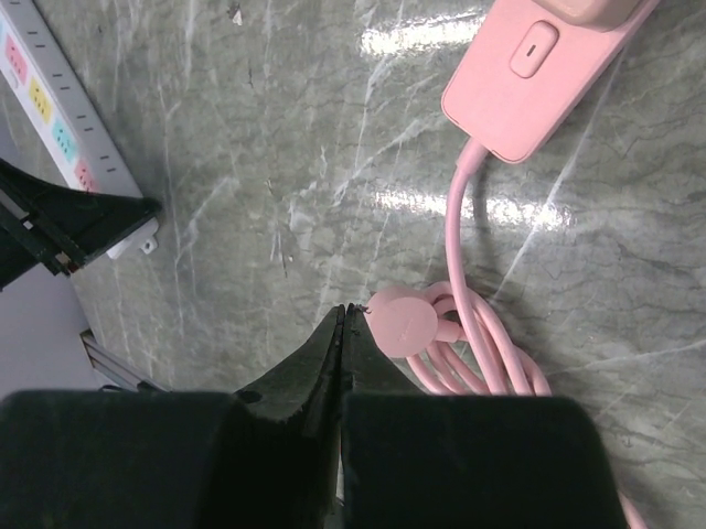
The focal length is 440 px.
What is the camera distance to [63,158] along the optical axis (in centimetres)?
42.3

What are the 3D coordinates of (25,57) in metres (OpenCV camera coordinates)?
(-0.307, -0.187, 0.392)

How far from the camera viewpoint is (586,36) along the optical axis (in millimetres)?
139

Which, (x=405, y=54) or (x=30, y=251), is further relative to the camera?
(x=30, y=251)

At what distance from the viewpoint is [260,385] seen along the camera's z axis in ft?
0.267

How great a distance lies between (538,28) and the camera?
0.479ft

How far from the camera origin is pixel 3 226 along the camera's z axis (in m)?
0.313

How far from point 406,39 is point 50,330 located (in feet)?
2.517

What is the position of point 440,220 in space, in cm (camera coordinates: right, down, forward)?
(4.2, -2.2, 23.3)

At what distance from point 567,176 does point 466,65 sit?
0.215 ft

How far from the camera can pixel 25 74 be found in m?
0.406

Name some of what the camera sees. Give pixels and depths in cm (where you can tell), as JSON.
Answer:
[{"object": "pink cord", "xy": [485, 354]}, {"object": "pink socket block", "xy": [530, 77], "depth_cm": 15.5}]

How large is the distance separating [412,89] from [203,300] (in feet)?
1.011

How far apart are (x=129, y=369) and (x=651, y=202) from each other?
27.94 inches

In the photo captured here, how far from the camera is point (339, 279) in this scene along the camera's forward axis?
0.977 ft

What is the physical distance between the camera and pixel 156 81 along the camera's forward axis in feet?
1.101

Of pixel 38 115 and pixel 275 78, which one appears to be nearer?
pixel 275 78
